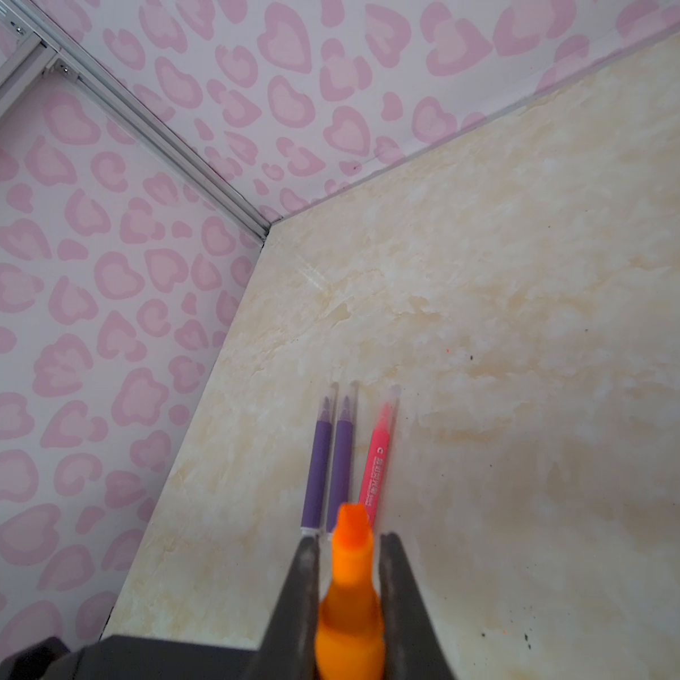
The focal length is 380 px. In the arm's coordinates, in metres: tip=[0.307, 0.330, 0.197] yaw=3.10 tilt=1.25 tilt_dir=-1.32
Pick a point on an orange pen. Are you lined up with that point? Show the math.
Orange pen: pixel (349, 619)
Going straight down, the gripper lands at: (341, 559)
Offset right in the image ≈ 0.017 m
Offset up in the image ≈ -0.013 m
Image right, in the arm's axes = (cos(yaw), sin(yaw)) = (cos(3.10), sin(3.10)) = (-0.999, 0.042)
Image up, in the arm's axes = (-sin(yaw), cos(yaw)) = (-0.042, -0.999)
Move = offset right · image right + offset up · image up = 0.017 · (-0.999, 0.042) + (-0.013) · (-0.042, -0.999) = (-0.016, 0.014) m
Target = tip + move = (0.307, 0.330) + (-0.016, 0.014) = (0.291, 0.344) m
Distance to move = √((-0.016)² + 0.014²) = 0.021 m
Lined up (within 0.02 m)? 0.021 ≥ 0.02, so no
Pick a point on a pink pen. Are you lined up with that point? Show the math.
Pink pen: pixel (375, 466)
Going straight down, the gripper lands at: (341, 559)
Offset right in the image ≈ -0.111 m (measured in the arm's xy plane; from this camera angle, the point appears right of the landing spot)
Offset up in the image ≈ 0.102 m
Image right, in the arm's axes = (cos(yaw), sin(yaw)) = (cos(3.10), sin(3.10)) = (-0.999, 0.042)
Image up, in the arm's axes = (-sin(yaw), cos(yaw)) = (-0.042, -0.999)
Move = offset right · image right + offset up · image up = -0.111 · (-0.999, 0.042) + 0.102 · (-0.042, -0.999) = (0.107, -0.107) m
Target = tip + move = (0.307, 0.330) + (0.107, -0.107) = (0.414, 0.223) m
Distance to move = √(0.107² + (-0.107)²) = 0.151 m
Lined up (within 0.02 m)? 0.151 ≥ 0.02, so no
